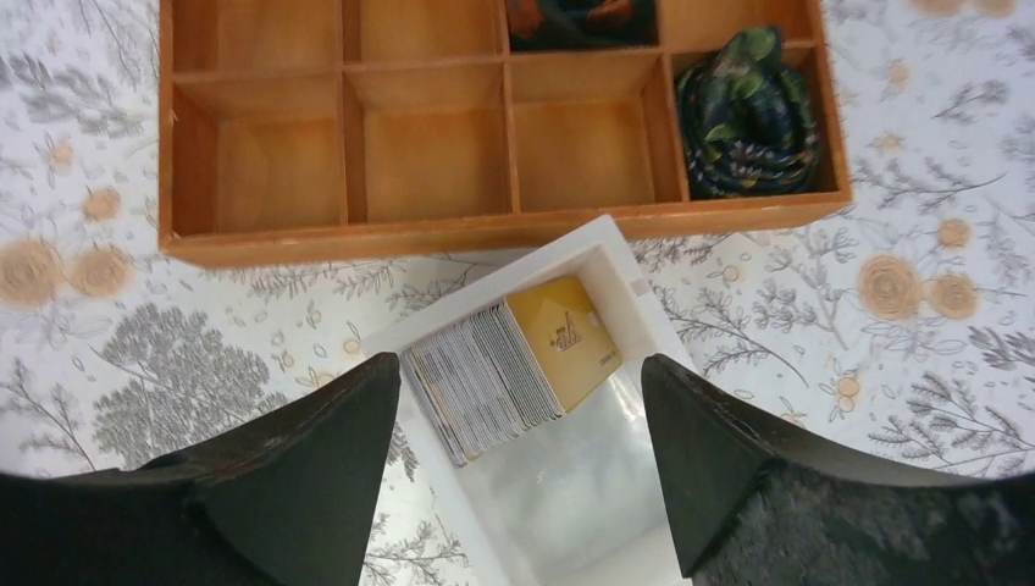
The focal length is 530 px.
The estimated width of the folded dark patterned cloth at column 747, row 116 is 2.4 inches.
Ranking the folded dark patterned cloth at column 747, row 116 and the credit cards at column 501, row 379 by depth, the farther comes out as the folded dark patterned cloth.
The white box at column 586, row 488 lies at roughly 11.3 inches from the camera.
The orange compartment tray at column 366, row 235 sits 9.9 inches from the camera.
